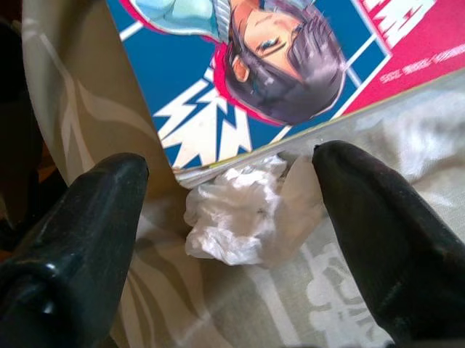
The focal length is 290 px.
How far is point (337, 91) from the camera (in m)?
0.098
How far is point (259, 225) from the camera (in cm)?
9.5
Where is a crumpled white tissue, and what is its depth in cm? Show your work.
Position in the image: (230, 220)
Edges: (189, 233), (322, 200)
Size in the image = sqrt((322 - 189)^2 + (233 - 200)^2) = 137 px
Real size: about 4.6 cm
Distance from the camera = focal length * real size / size in the image = 290 * 4.6 / 137 = 9.7 cm
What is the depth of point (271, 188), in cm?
9.8
